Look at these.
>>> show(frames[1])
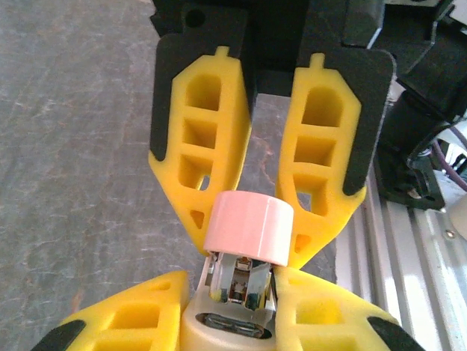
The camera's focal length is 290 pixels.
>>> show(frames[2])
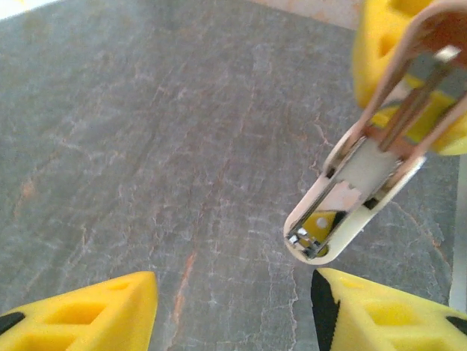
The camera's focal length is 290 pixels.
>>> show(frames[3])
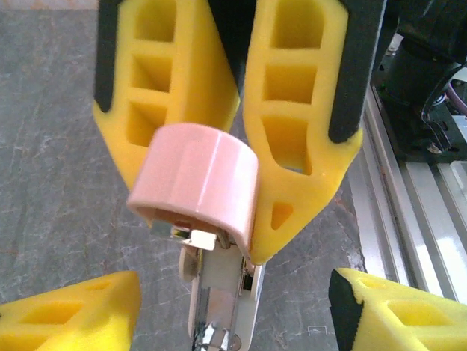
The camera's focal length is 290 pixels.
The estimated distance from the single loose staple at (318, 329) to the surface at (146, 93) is 20 centimeters.
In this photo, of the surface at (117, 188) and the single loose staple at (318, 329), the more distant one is the surface at (117, 188).
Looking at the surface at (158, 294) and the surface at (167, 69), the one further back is the surface at (158, 294).
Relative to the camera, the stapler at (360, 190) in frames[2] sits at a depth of 11 centimeters.
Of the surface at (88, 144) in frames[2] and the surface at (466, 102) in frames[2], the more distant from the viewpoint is the surface at (88, 144) in frames[2].
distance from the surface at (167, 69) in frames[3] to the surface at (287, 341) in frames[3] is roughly 20 centimeters
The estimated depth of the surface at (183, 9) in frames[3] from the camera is 7 centimeters.
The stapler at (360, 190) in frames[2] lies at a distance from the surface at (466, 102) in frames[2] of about 5 centimeters.
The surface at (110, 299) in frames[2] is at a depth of 7 centimeters.
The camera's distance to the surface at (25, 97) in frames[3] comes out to 39 centimeters.
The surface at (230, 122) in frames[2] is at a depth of 35 centimeters.
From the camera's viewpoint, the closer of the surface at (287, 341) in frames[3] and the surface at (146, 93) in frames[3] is the surface at (146, 93) in frames[3].
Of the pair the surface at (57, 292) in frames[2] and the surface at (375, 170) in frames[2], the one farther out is the surface at (57, 292) in frames[2].
